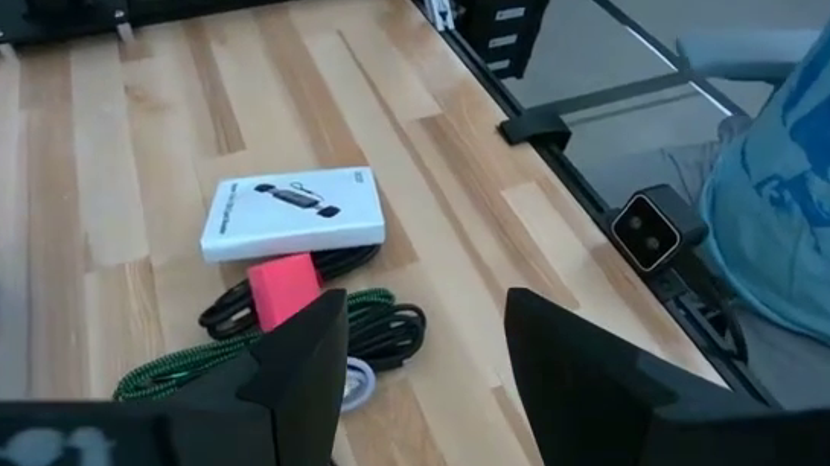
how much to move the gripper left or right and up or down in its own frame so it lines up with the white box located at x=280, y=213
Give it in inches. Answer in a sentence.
It's 3.2 in left and 2.0 in down in the gripper's frame.
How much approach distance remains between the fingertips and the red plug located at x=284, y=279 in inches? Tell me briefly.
Approximately 6.1 in.
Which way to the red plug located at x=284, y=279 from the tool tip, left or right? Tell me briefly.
Left, I think.
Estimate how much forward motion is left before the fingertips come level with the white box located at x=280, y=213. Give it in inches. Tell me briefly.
About 8.5 in.
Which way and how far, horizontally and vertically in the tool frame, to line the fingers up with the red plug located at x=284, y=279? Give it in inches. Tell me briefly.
Move 2.7 in left and 2.7 in down.
